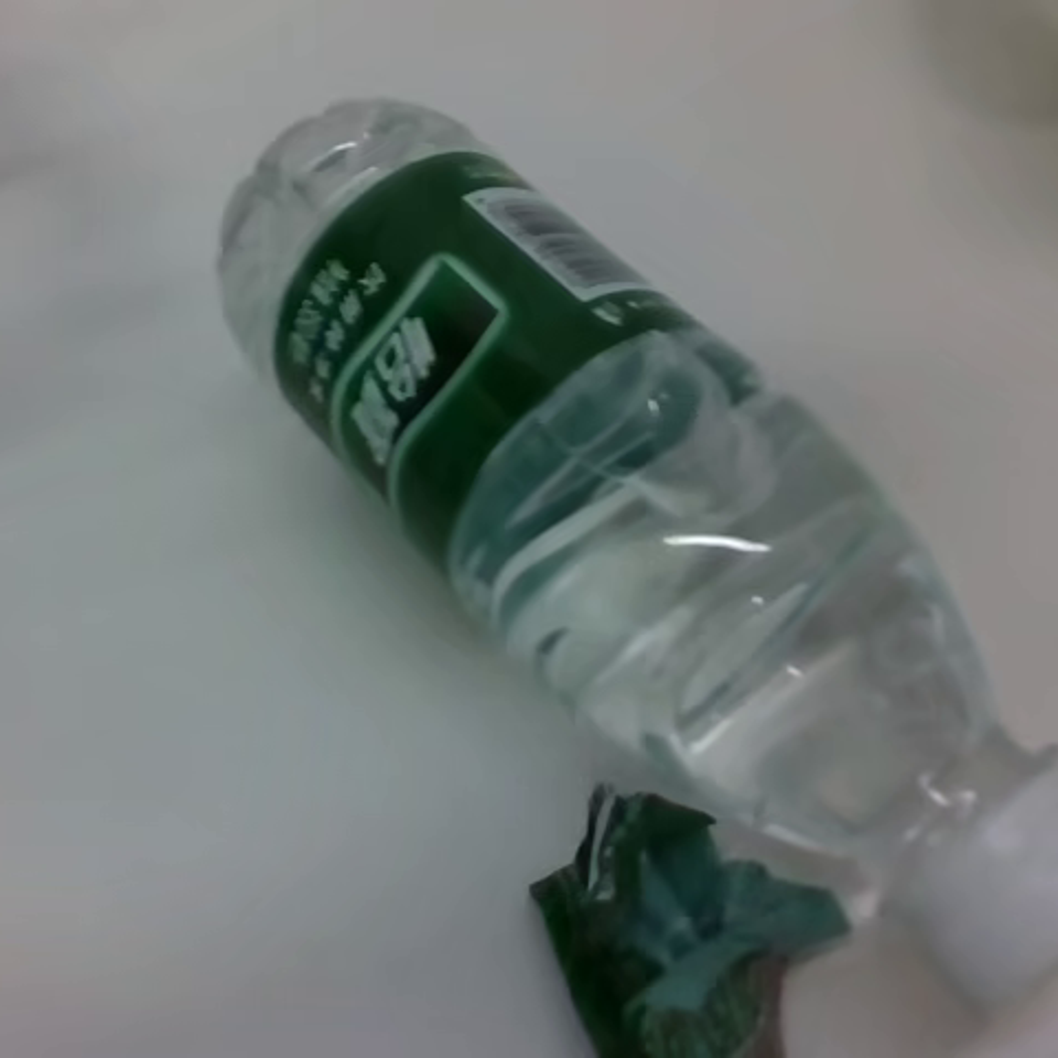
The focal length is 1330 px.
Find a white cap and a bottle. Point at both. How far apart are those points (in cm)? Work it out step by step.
White cap: at (984, 893), depth ≈ 16.6 cm
Bottle: at (655, 527), depth ≈ 18.6 cm
Difference across the image ≈ 5.8 cm
Depth difference = 18.6 - 16.6 = 2.0 cm
Total distance = √(difference across the image² + depth difference²) = √(5.8² + 2.0²) = 6.1 cm
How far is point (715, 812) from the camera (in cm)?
19.1
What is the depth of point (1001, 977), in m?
0.17
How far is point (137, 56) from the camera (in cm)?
35.5
